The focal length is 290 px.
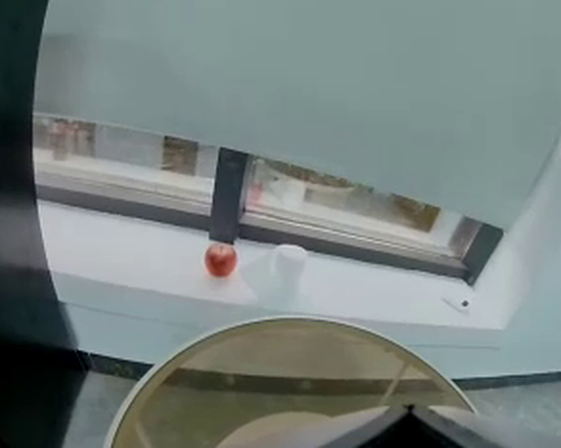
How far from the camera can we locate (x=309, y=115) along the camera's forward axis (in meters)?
0.694

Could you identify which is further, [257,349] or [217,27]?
[217,27]

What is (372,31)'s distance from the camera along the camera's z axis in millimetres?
597

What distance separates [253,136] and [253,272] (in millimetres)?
324

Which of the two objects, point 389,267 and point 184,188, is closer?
point 389,267

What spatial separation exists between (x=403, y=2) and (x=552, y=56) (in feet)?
1.491

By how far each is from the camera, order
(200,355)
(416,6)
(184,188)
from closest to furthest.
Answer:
1. (200,355)
2. (416,6)
3. (184,188)

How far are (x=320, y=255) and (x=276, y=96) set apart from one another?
1.630ft

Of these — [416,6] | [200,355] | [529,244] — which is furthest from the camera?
[529,244]

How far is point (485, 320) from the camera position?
74.5 cm

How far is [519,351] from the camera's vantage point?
76.8 cm

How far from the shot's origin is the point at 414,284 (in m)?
0.886

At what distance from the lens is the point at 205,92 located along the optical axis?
696mm

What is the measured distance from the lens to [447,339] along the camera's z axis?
73.9cm

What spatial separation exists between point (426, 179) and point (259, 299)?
1.774ft

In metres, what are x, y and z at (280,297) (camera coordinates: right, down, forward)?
(-0.005, 0.183, 0.739)

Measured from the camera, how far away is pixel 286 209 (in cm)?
108.2

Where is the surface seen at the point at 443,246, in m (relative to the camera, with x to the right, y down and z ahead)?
(0.670, 0.081, 1.082)

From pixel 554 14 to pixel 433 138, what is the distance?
51.5 centimetres

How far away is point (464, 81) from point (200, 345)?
82.7 cm

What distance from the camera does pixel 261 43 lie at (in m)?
0.640

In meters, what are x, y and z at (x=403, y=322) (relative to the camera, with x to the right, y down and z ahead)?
(0.319, 0.270, 0.709)

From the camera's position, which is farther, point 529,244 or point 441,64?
point 529,244
